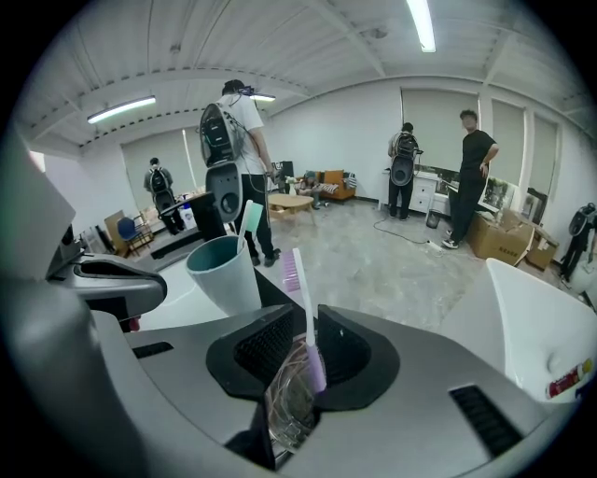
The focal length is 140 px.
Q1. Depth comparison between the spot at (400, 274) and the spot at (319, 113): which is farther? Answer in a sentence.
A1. Between the spot at (400, 274) and the spot at (319, 113), the object deeper in the scene is the spot at (319, 113).

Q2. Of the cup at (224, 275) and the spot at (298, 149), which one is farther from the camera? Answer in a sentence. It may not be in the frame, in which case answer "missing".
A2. Of the spot at (298, 149) and the cup at (224, 275), the one sitting further away is the spot at (298, 149).

